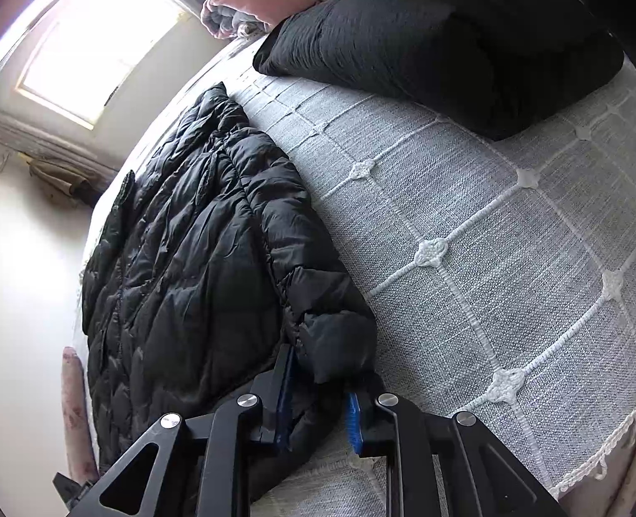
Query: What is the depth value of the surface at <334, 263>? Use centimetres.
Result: about 12.1 centimetres
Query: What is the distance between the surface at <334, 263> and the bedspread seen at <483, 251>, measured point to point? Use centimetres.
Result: about 7.3 centimetres
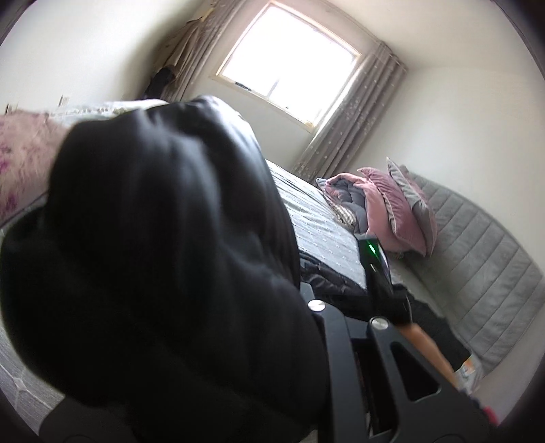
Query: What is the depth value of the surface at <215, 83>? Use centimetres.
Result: about 203.2 centimetres
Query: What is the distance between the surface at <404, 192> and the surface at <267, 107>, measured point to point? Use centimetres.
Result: about 187.3 centimetres
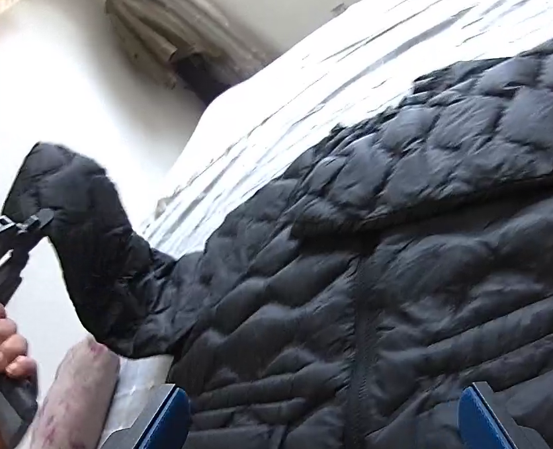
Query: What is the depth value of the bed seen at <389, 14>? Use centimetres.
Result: about 92.9 centimetres
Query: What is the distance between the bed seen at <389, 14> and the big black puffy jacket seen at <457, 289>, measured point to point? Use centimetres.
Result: about 91.7 centimetres
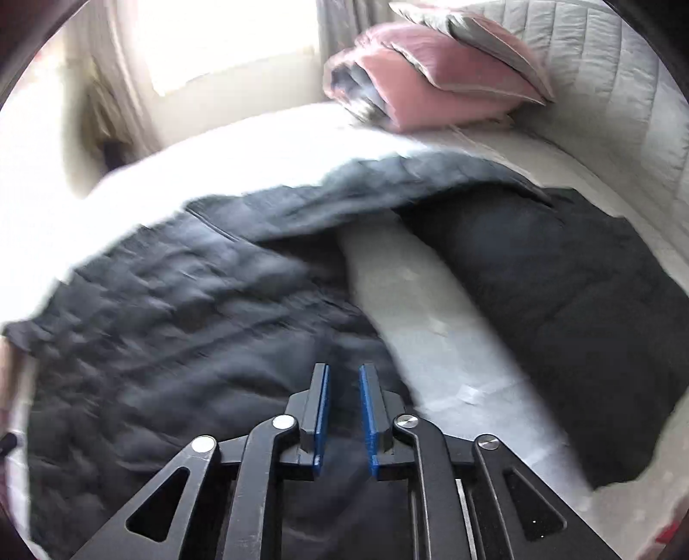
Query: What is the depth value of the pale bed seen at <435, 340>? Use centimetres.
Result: about 22.4 centimetres
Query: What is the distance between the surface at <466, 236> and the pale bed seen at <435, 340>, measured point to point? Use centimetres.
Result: about 10.3 centimetres
